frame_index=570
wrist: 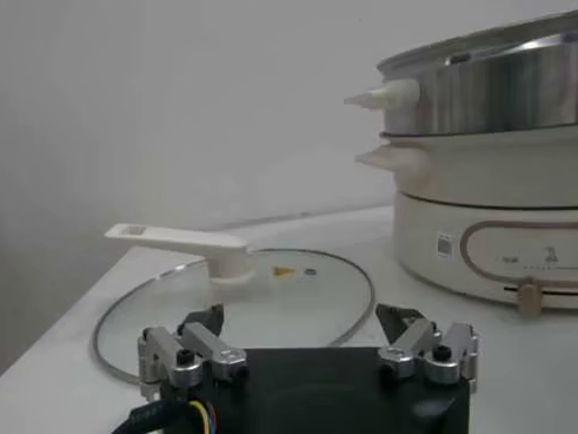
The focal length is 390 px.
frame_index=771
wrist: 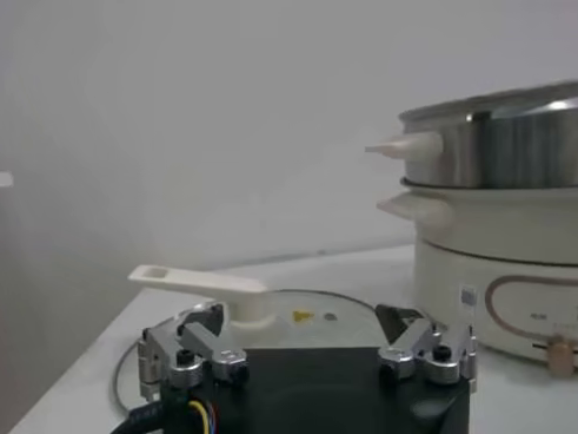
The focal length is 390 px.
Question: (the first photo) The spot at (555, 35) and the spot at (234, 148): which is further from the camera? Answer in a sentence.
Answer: Between the spot at (555, 35) and the spot at (234, 148), the one lying at greater depth is the spot at (234, 148).

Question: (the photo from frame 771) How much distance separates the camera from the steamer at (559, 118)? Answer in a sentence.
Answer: The steamer at (559, 118) lies at roughly 0.264 meters from the camera.

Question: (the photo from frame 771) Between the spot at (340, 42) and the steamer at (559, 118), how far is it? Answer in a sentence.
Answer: The steamer at (559, 118) and the spot at (340, 42) are 0.483 meters apart.

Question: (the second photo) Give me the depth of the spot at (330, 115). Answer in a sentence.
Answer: The camera is separated from the spot at (330, 115) by 0.696 meters.

